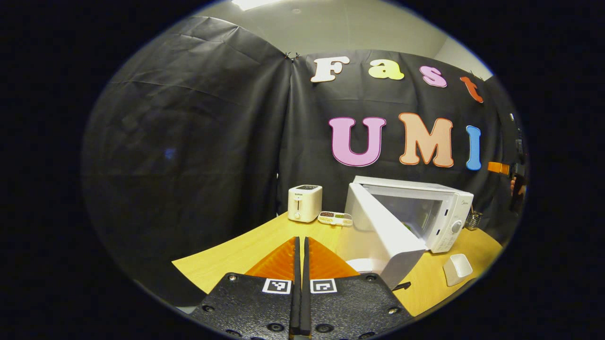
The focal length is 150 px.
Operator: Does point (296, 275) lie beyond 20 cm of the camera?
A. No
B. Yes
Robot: A. No
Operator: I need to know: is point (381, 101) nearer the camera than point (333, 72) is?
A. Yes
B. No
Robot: A. Yes
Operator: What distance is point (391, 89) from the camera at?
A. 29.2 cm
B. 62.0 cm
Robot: B. 62.0 cm
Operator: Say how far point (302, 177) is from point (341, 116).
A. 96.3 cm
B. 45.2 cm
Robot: B. 45.2 cm
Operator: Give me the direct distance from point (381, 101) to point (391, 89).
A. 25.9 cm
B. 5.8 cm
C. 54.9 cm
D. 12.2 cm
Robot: D. 12.2 cm
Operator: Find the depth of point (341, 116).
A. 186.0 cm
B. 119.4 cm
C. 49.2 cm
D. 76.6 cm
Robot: D. 76.6 cm
